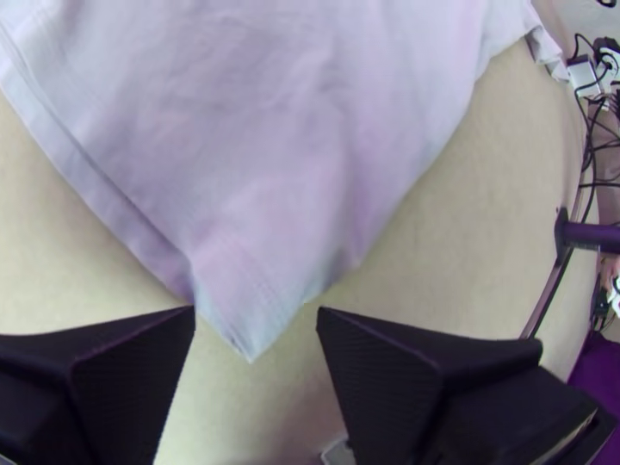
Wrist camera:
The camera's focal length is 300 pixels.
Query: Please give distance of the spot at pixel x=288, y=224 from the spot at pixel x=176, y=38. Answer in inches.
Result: Approximately 3.9 inches.
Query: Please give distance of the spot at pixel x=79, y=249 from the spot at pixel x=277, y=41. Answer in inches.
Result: Approximately 5.1 inches.
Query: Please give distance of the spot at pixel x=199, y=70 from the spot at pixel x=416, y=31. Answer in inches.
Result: Approximately 5.5 inches.
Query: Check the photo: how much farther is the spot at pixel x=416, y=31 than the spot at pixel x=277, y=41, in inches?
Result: Approximately 1.3 inches.
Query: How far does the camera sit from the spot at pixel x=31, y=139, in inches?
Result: Approximately 3.2 inches.
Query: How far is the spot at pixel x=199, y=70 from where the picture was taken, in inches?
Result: Approximately 4.2 inches.
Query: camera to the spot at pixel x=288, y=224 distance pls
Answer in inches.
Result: Approximately 4.9 inches.
